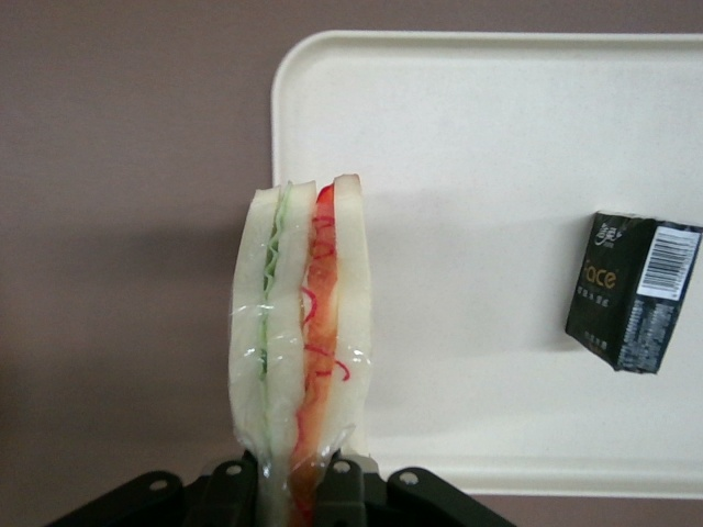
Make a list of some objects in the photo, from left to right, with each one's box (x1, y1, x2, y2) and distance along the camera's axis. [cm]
1. white tray: [272, 32, 703, 497]; 24.5 cm
2. small black box: [566, 212, 703, 373]; 20.7 cm

